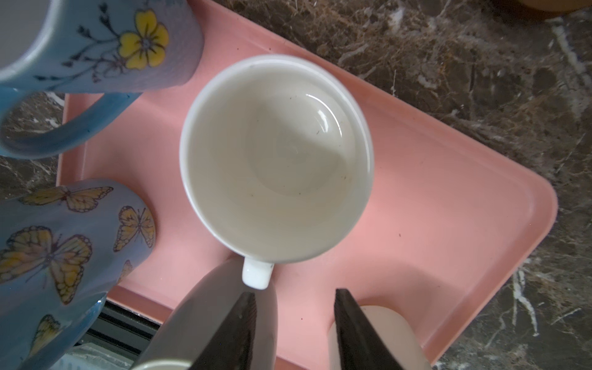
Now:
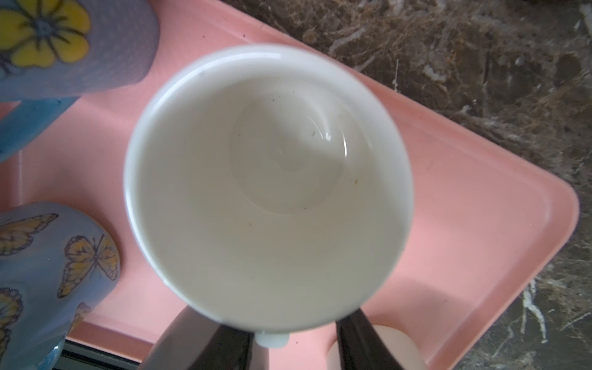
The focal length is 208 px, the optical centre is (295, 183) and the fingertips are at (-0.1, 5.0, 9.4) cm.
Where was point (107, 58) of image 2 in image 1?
[172, 64]
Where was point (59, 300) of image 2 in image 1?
[114, 253]
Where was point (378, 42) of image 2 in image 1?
[378, 55]
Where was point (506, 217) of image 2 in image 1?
[493, 210]
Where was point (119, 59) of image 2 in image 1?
[179, 65]
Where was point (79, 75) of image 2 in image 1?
[154, 75]
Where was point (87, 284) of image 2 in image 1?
[133, 245]
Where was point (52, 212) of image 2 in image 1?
[109, 186]
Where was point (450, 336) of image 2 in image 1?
[443, 322]
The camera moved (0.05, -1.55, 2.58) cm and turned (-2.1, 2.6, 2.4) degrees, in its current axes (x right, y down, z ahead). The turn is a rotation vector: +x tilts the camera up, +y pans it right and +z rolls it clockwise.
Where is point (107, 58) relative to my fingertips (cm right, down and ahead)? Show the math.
Match in image 1: (172, 64)
Lens distortion: small
Without the rotation = (172, 64) rotated by (2.1, -2.6, -2.4) degrees = (151, 56)
Parallax in x = 151 − 107 = 44 px
Pixels from centre = 151 − 295 = -144 px
Depth = (focal length × move right − pixels from centre × move ahead) / parallax = (208 × 0.05 − (-144) × 2.58) / 44 = (10.4 − (-371.52)) / 44 = 381.92 / 44 = 8.7 cm
Right of the camera ≈ -7.9 cm
Down from the camera ≈ -4.9 cm
Offset = (right, down, depth) − fingertips = (-7.9, -4.9, 8.7) − (-0.1, 5.0, 9.4) = (-7.8, -9.9, -0.7) cm
Between the fingers? no
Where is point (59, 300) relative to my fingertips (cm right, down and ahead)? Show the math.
Match in image 1: (114, 253)
Lens distortion: small
Without the rotation = (114, 253) rotated by (2.1, -2.6, -2.4) degrees = (102, 255)
Parallax in y = 255 − 300 = -45 px
Pixels from centre = 255 − 183 = 72 px
Depth = (focal length × move down − pixels from centre × move ahead) / parallax = (208 × (-1.55) − 72 × 2.58) / (-45) = (-322.4 − 185.76) / (-45) = -508.16 / (-45) = 11.3 cm
Right of the camera ≈ -12.9 cm
Down from the camera ≈ 5.9 cm
Offset = (right, down, depth) − fingertips = (-12.9, 5.9, 11.3) − (-0.1, 5.0, 9.4) = (-12.8, 0.9, 1.9) cm
Between the fingers? no
